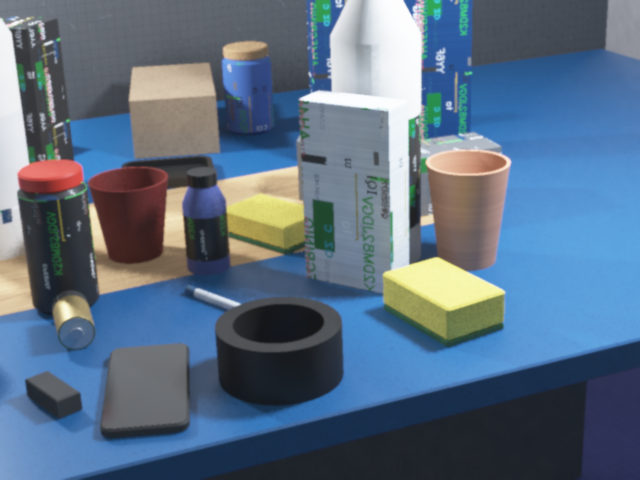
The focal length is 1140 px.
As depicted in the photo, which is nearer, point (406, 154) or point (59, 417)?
point (59, 417)

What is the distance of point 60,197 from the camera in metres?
1.038

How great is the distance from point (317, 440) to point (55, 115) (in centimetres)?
66.0

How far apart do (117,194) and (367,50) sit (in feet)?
0.970

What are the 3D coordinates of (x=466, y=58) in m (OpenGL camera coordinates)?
(0.188, 0.233, -1.458)

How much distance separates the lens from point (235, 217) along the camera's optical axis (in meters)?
1.242

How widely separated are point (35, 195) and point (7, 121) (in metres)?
0.180

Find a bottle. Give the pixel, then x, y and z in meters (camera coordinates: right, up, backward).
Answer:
(205, 223), at (-0.115, 0.017, -1.143)

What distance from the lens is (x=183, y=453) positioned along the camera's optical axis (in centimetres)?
85.3

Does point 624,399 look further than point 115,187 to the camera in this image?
Yes

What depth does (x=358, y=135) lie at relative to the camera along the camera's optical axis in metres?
1.058

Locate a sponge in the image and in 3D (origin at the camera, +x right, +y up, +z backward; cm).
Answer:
(268, 223), at (-5.5, 1.8, -121.0)

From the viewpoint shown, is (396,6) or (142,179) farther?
(142,179)

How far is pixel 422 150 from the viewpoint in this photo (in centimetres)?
130.1

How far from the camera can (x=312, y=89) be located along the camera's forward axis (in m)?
1.471

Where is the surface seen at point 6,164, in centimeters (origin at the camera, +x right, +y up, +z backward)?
(-32.9, 7.9, -119.4)

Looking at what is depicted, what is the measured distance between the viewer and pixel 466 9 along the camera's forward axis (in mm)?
1435

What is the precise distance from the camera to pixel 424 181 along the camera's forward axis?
4.216ft

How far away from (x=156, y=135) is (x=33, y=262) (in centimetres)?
50.6
